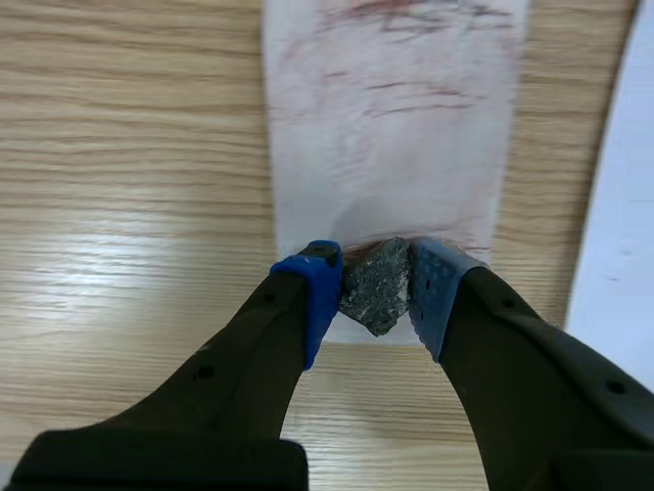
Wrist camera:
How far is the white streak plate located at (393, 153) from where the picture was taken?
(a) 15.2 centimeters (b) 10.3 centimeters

(b) 10.3 centimeters

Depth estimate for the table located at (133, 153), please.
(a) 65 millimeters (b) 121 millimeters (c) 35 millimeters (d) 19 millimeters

(b) 121 millimeters

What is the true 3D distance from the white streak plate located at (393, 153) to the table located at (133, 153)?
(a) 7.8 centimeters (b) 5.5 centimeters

(a) 7.8 centimeters

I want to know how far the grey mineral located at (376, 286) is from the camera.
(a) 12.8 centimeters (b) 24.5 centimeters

(a) 12.8 centimeters

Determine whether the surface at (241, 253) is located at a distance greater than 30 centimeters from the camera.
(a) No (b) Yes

(a) No

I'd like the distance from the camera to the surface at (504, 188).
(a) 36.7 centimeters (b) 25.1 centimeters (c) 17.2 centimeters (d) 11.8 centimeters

(d) 11.8 centimeters

